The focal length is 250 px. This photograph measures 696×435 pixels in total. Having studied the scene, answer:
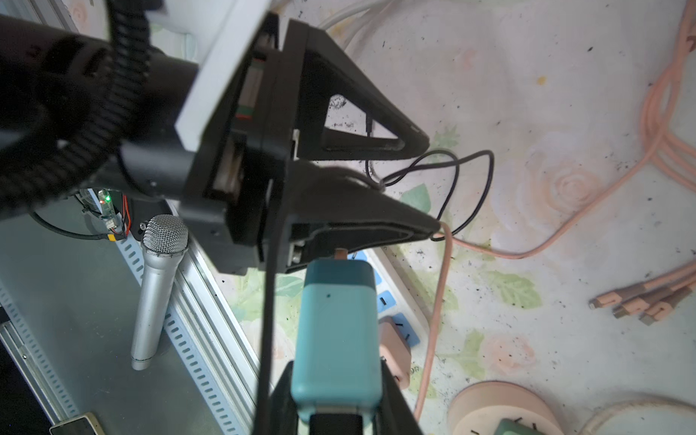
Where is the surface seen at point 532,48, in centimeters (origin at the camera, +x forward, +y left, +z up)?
(21.2, -14.5, 12.4)

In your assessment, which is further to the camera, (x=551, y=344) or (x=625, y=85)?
(x=551, y=344)

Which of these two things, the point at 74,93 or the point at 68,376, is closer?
the point at 74,93

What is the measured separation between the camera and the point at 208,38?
7.1 cm

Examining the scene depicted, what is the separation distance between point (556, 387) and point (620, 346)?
63 millimetres

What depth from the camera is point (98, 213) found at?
1.159 feet

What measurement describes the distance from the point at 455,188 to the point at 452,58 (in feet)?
0.338

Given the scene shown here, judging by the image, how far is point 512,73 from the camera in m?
0.217

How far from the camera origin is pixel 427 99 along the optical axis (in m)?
0.234

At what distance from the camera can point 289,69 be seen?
101 millimetres

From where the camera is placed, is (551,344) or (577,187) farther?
(551,344)

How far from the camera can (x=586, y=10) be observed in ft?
0.663

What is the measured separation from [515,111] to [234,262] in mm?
241

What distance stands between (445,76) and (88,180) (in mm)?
247

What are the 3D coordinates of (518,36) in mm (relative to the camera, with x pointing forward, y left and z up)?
(213, -134, 133)

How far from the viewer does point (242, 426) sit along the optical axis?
0.352 meters

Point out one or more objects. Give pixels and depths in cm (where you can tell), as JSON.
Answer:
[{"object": "teal plug", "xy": [336, 322], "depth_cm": 7.9}, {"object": "pink cable", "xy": [438, 303]}]

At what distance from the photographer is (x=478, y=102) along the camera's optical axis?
8.88 inches
